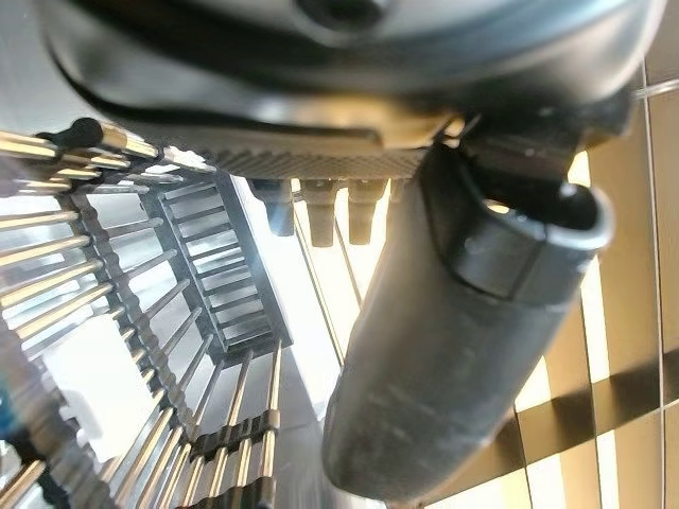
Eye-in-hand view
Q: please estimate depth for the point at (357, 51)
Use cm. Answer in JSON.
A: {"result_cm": 4.3}
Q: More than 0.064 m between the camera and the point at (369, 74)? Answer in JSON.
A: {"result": false}
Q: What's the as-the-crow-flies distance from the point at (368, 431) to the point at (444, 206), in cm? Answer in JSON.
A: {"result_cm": 5.3}
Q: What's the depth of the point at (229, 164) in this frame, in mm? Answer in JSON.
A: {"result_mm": 75}
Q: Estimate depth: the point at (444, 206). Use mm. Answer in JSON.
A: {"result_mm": 50}
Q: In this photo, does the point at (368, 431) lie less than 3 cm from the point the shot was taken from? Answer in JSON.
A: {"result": false}
